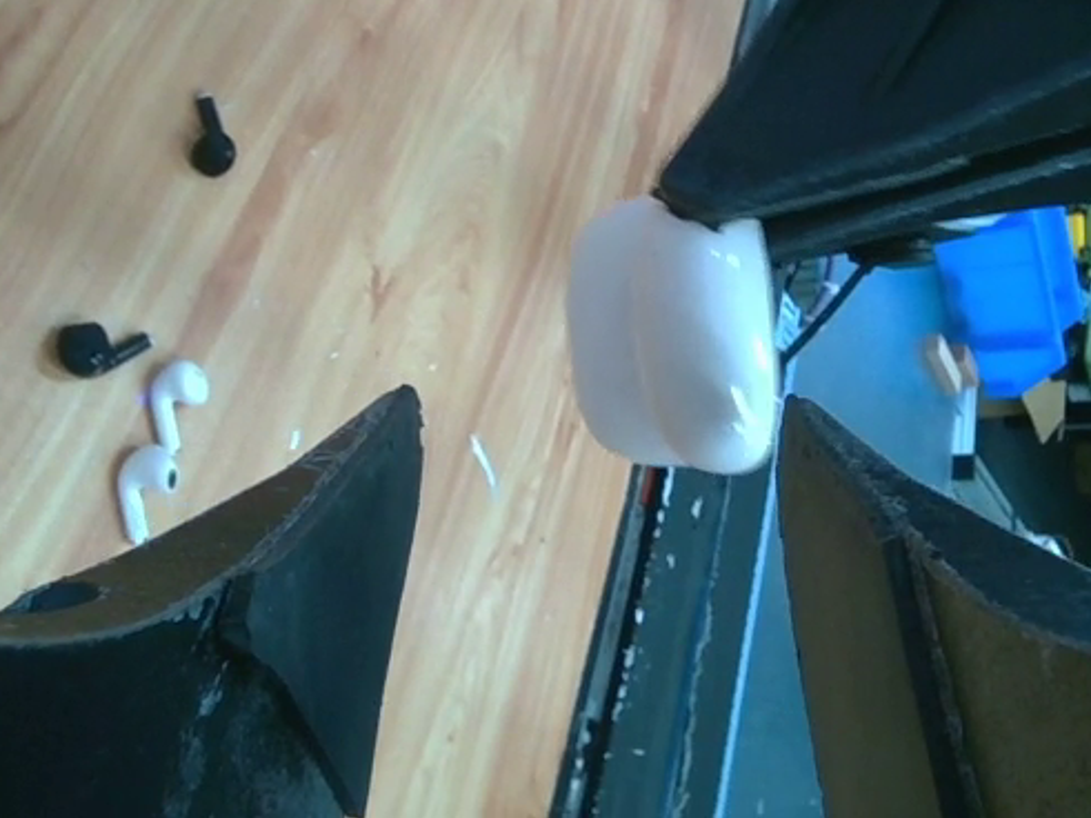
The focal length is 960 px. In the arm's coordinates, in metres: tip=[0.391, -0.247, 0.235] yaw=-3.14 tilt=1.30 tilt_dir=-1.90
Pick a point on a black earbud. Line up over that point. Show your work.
Black earbud: at (87, 354)
Where the gripper would land: (13, 467)
Error right in the image ≈ 0.012 m
Error up in the image ≈ 0.035 m
Image right, in the arm's axes = (cos(yaw), sin(yaw)) = (cos(-3.14), sin(-3.14)) = (-1.000, -0.002)
Image up, in the arm's axes = (-sin(yaw), cos(yaw)) = (0.002, -1.000)
Move = error right × image right + error up × image up = 0.012 × (-1.000, -0.002) + 0.035 × (0.002, -1.000) = (-0.012, -0.035) m
Target = tip + move = (0.391, -0.247) + (-0.012, -0.035) = (0.379, -0.282) m
Distance to move = √((-0.012)² + (-0.035)²) = 0.037 m
Lined up before moving (within 0.02 m)? 0.037 ≥ 0.02, so no
